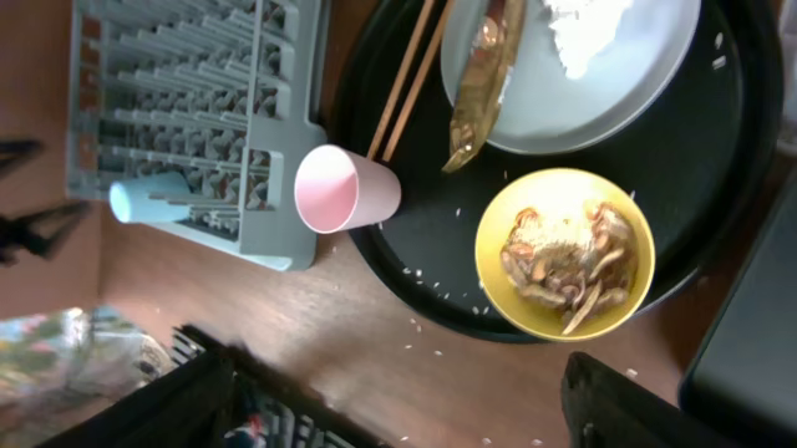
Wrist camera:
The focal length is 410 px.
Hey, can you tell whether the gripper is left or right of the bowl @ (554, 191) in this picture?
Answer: Left.
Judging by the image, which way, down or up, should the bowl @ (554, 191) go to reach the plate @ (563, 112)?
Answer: Up.
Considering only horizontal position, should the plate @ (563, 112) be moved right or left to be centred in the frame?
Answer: Left.
